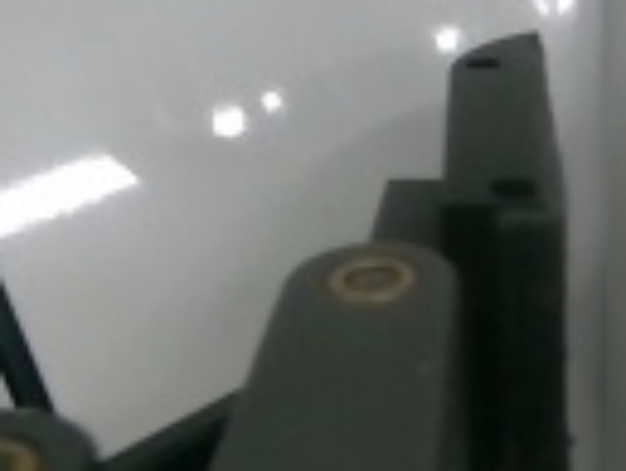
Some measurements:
Operator: Looking at this photo, what's the depth of the surface at (337,206)? Measure in inches. No need to be exact.
Robot: 4 inches
Operator: camera to the surface at (346,94) distance pls
Measure in inches. No need to be exact.
Robot: 4 inches
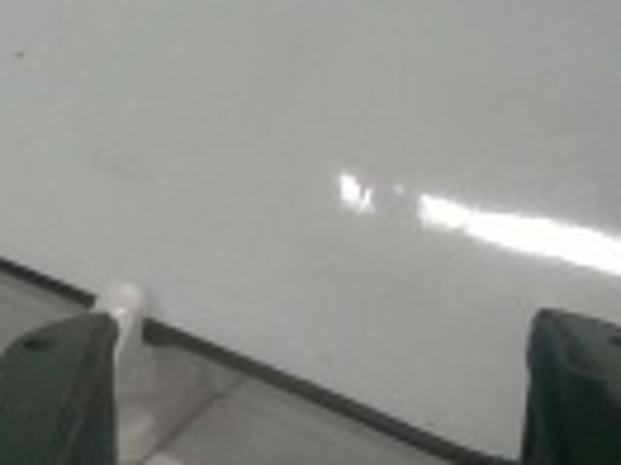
Operator: Looking at this photo, what's the depth of the surface at (585,282)? Measure in inches. No need to be exact.
Robot: 7 inches
Operator: camera to the surface at (191,457) distance pls
Measure in inches. No need to be exact.
Robot: 9 inches
